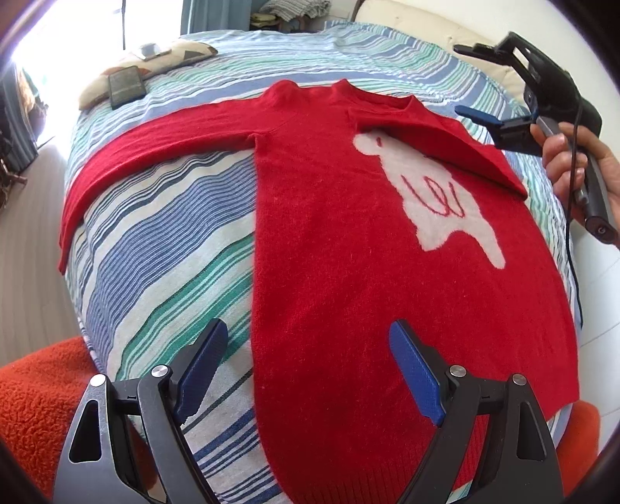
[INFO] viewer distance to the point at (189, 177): 17.0 centimeters
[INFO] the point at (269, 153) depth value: 18.6 centimeters
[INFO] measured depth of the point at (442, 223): 18.1 centimeters
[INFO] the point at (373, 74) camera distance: 48.1 centimeters
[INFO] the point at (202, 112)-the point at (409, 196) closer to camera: The point at (409, 196)
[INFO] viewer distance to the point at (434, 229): 17.4 centimeters
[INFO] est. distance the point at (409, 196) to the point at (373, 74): 52.6 centimeters
